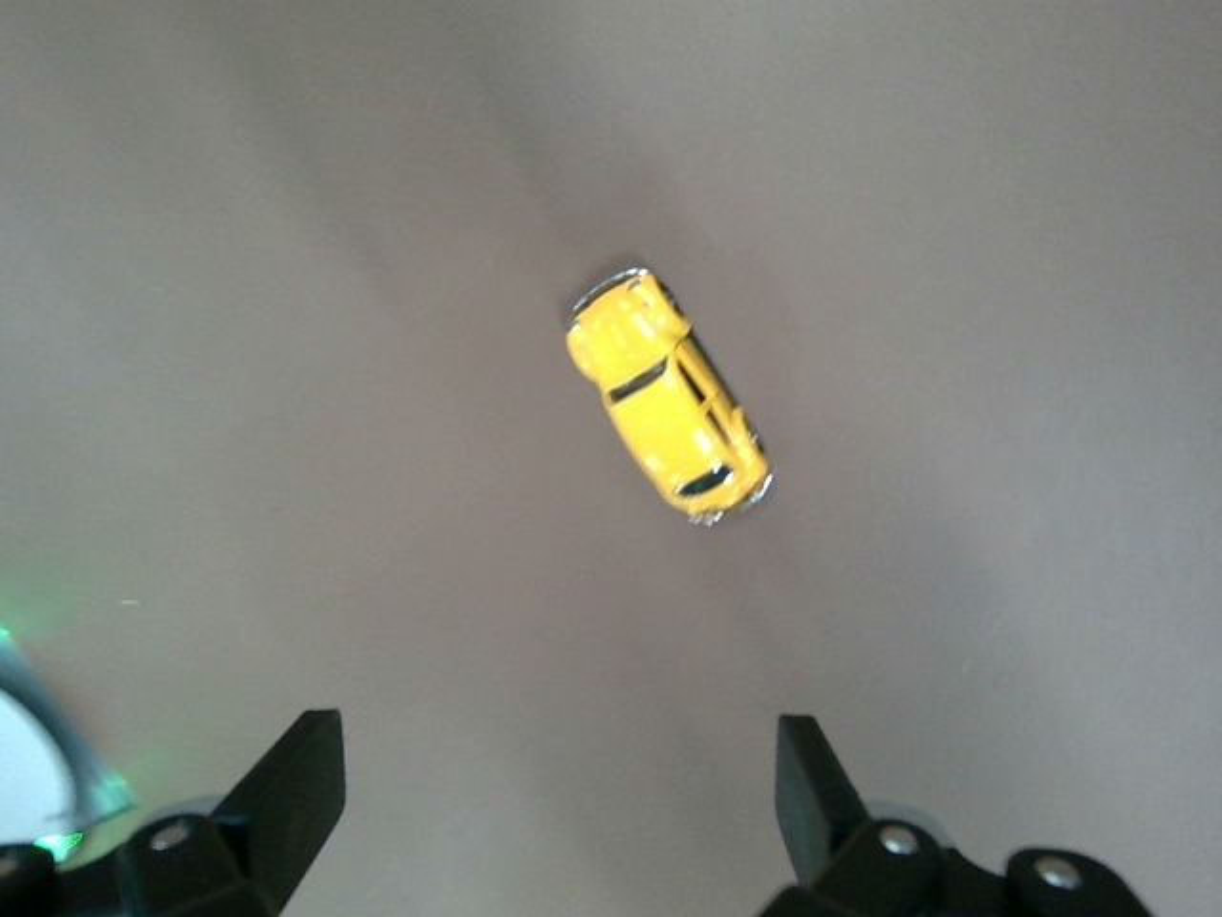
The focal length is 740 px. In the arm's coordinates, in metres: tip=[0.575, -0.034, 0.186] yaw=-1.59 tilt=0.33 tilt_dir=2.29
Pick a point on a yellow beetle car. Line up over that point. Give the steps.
Yellow beetle car: pixel (694, 440)
Going straight down, the gripper lands at: (677, 486)
Offset right in the picture ~ 0.007 m
Offset up in the picture ~ 0.020 m
Picture right, in the arm's axes = (cos(yaw), sin(yaw)) = (cos(-1.59), sin(-1.59)) = (-0.019, -1.000)
Picture up, in the arm's axes = (-sin(yaw), cos(yaw)) = (1.000, -0.019)
Move = offset right * picture right + offset up * picture up = 0.007 * (-0.019, -1.000) + 0.020 * (1.000, -0.019) = (0.020, -0.007) m
New position = tip + move = (0.575, -0.034) + (0.020, -0.007) = (0.595, -0.041) m
Length of the move = sqrt(0.020**2 + (-0.007)**2) = 0.021 m
Lined up to begin with (within 0.02 m)? 0.021 >= 0.02, so no
